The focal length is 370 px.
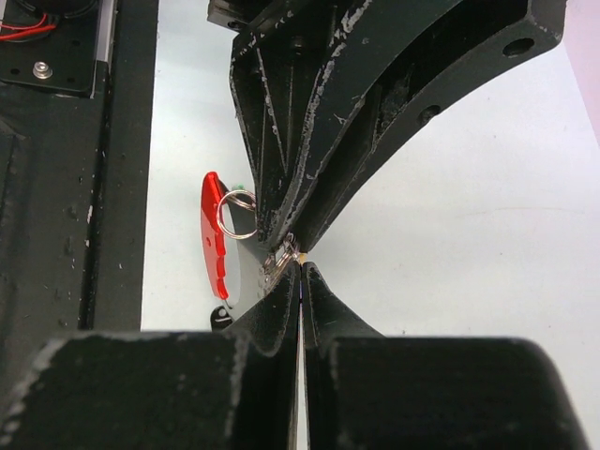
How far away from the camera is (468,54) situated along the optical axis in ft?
0.359

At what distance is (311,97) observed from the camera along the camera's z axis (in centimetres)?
12.5

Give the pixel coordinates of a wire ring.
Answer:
(235, 214)

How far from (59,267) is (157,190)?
98 millimetres

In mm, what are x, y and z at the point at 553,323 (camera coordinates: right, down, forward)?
(308, 120, 448)

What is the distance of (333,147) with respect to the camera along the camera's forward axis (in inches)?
5.36

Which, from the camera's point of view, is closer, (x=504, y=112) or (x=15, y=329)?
(x=15, y=329)

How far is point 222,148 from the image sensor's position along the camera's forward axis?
362mm

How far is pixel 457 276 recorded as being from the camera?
41.8 cm

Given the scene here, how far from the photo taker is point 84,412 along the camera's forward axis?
30mm

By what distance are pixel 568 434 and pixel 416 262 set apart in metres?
0.389

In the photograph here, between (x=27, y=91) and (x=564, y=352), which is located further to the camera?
(x=564, y=352)

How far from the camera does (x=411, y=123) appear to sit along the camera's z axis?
0.134m

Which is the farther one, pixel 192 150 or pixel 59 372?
pixel 192 150

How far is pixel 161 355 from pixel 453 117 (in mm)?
535

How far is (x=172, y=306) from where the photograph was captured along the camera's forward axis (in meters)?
0.302

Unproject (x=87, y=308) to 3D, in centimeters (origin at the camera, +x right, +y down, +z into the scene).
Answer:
(-16.7, 6.3, 28.0)

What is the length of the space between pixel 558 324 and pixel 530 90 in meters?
0.367
